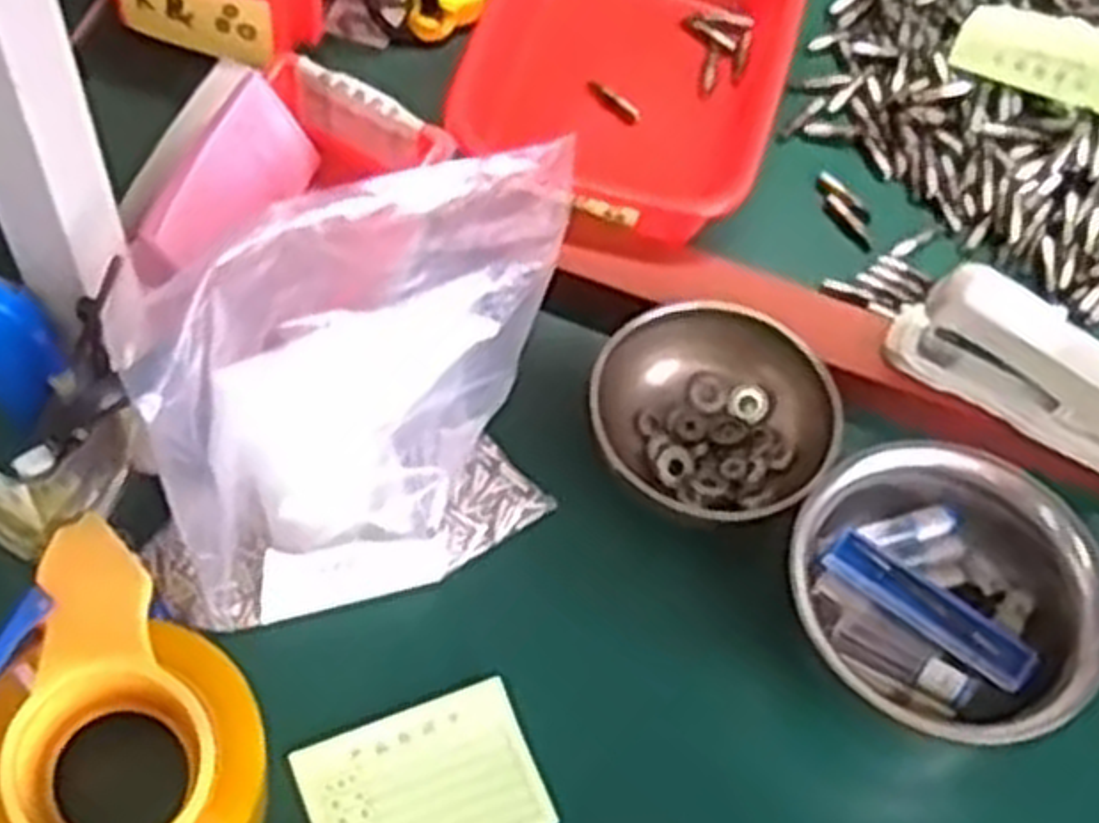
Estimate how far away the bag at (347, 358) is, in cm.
53.1
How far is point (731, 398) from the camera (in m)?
0.601
